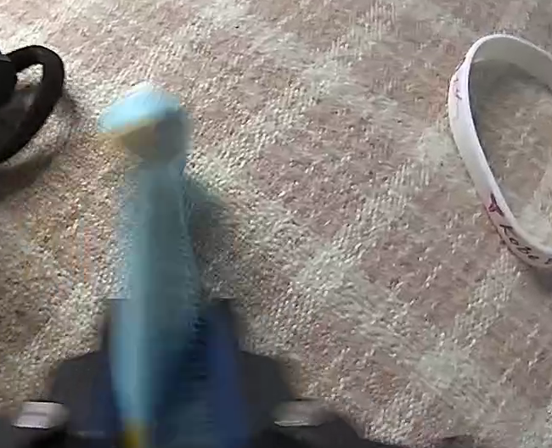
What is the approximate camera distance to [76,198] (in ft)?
0.439

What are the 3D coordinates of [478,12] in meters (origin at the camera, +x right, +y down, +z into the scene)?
(0.078, -0.074, 0.171)

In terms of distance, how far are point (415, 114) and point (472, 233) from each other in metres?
0.039

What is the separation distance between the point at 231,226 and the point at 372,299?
1.64 inches

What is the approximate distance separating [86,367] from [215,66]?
0.097 meters

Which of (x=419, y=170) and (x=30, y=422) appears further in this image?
(x=419, y=170)

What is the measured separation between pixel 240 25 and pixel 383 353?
0.107 m

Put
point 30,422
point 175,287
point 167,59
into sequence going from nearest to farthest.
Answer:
point 30,422 < point 175,287 < point 167,59

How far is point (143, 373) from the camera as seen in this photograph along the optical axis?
0.316 feet

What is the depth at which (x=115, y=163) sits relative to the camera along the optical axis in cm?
13.8

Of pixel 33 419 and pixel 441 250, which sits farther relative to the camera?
pixel 441 250

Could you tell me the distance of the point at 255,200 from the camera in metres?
0.139

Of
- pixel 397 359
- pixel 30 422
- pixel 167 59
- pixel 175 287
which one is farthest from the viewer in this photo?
pixel 167 59

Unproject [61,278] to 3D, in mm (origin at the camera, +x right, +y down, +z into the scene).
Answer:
(-55, 15, 126)

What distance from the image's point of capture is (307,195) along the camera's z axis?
0.463ft

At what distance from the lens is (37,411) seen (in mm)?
77

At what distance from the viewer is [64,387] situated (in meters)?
0.087

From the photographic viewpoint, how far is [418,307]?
0.134 metres

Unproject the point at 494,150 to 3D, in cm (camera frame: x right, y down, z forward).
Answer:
(6.9, -2.1, 15.3)

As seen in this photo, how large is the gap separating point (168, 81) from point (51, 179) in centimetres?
4.5

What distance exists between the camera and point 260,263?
0.134m
